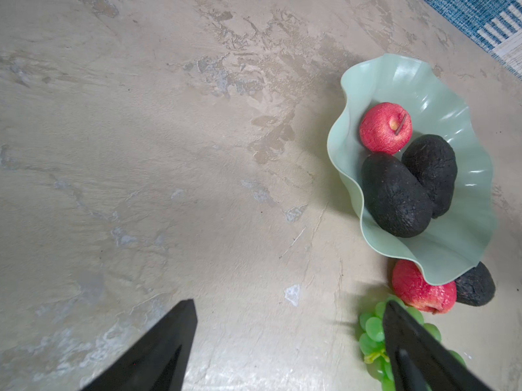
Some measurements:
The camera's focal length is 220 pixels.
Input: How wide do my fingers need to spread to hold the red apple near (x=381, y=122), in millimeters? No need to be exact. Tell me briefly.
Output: It's about 57 mm across.
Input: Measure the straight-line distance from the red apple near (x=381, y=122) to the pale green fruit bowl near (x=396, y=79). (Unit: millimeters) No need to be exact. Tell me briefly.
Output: Just about 62 mm.
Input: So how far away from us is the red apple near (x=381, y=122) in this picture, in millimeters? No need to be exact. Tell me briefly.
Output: Estimated at 237 mm.
